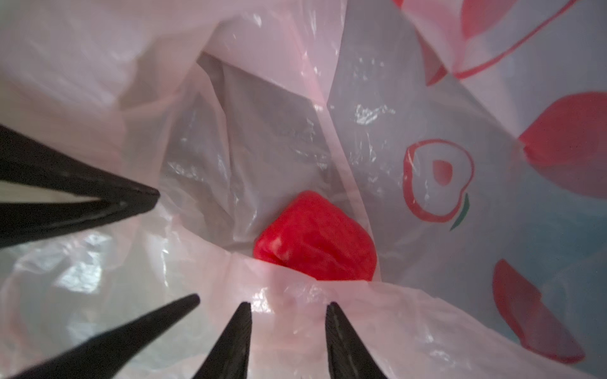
### How far ahead of the fingertips, along the gripper's axis, is the bag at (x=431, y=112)?
Options: 11.4cm | 2.7cm | 4.4cm | 7.1cm
11.4cm

### Tell me the up/down offset of the bag relative to the end effector's line of sight in the wrist image.
Options: down 6.4cm | up 6.4cm
up 6.4cm

### For alignment with the bag, would you move the gripper left or right?
Options: right | left
right

